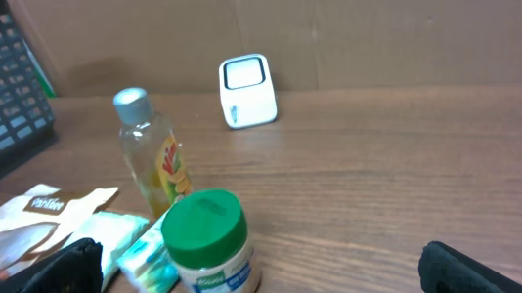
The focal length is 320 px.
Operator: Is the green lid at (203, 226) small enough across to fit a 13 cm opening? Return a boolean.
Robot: True
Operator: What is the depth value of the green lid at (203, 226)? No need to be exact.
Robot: 24 cm
